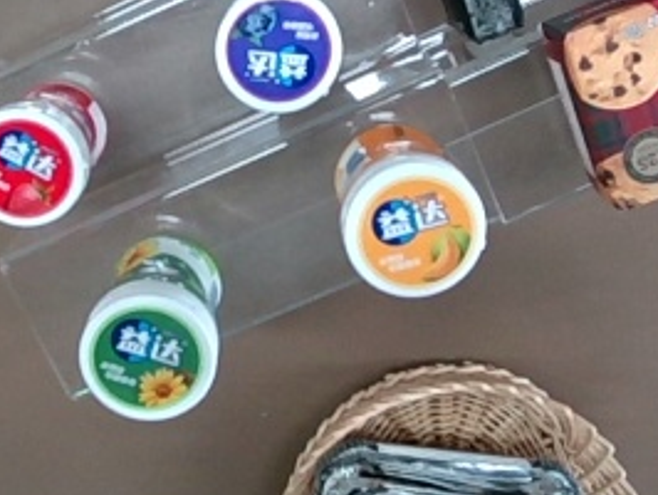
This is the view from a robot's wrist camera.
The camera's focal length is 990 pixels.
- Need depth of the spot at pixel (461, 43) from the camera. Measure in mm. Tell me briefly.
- The camera is separated from the spot at pixel (461, 43) by 493 mm.
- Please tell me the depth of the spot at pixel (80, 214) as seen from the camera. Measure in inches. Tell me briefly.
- The camera is separated from the spot at pixel (80, 214) by 21.6 in.
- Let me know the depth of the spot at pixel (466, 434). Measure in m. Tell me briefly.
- The estimated depth of the spot at pixel (466, 434) from the camera is 0.634 m.
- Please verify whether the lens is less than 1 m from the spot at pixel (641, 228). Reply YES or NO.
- YES.
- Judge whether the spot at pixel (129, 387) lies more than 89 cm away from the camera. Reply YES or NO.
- NO.
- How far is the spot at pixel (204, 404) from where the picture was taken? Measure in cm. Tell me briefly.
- The estimated depth of the spot at pixel (204, 404) from the camera is 63.1 cm.
